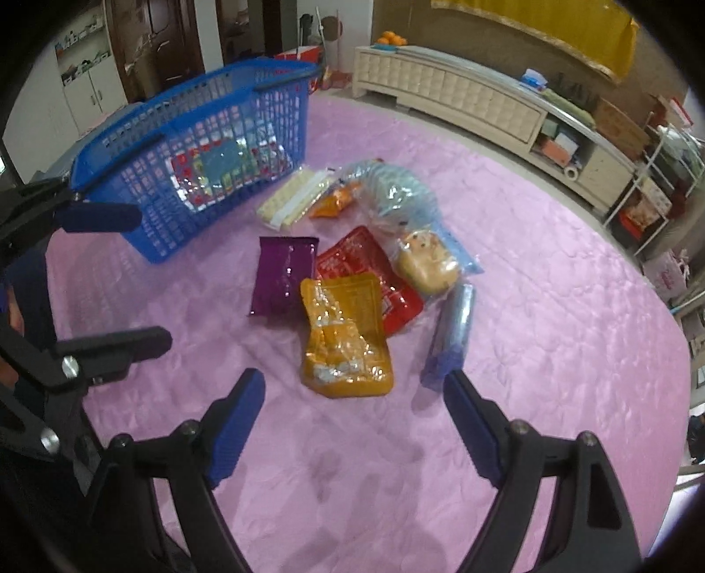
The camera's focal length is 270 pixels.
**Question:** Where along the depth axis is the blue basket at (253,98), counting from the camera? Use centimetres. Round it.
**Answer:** 16 cm

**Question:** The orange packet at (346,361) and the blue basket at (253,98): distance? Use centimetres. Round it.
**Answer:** 22 cm

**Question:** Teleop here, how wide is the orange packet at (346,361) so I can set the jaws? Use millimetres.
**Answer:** 52 mm

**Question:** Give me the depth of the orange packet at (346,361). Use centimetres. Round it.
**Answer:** 17 cm

